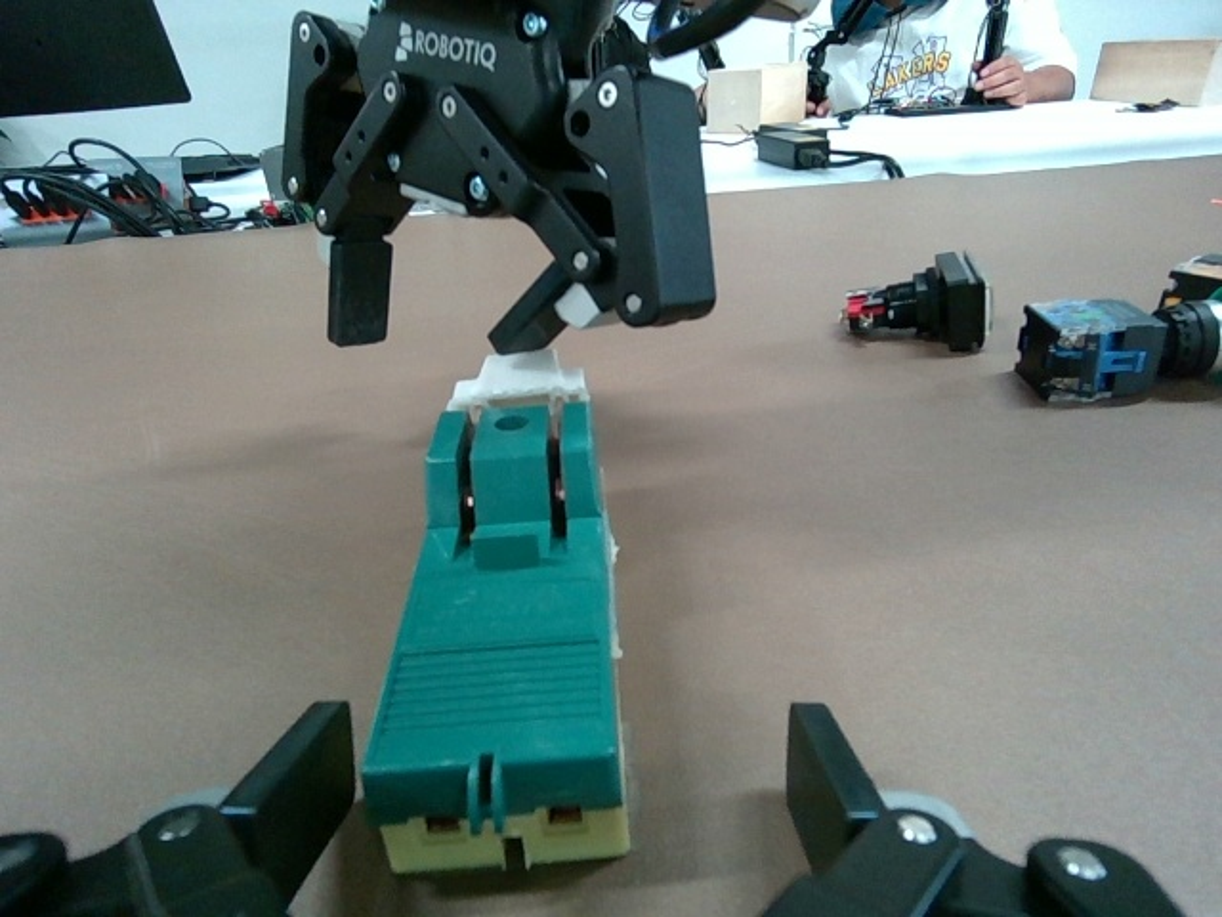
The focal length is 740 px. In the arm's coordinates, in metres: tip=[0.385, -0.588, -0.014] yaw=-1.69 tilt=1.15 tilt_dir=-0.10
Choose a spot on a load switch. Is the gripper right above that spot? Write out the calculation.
Load switch: at (505, 640)
Spot straight below the gripper: (570, 746)
Offset right in the picture: about -0.009 m
Offset up in the picture: about -0.006 m (as if seen from straight overhead; perspective puts the point's pixel above the landing spot)
Picture right, in the arm's axes = (cos(yaw), sin(yaw)) = (cos(-1.69), sin(-1.69)) = (-0.119, -0.993)
Picture up, in the arm's axes = (-sin(yaw), cos(yaw)) = (0.993, -0.119)
Move = offset right * picture right + offset up * picture up = -0.009 * (-0.119, -0.993) + (-0.006) * (0.993, -0.119) = (-0.005, 0.010) m
Target = tip + move = (0.385, -0.588) + (-0.005, 0.010) = (0.380, -0.578) m
Distance to move = sqrt((-0.005)^2 + 0.010^2) = 0.011 m
Lined up (within 0.02 m)? 0.011 < 0.02, so yes
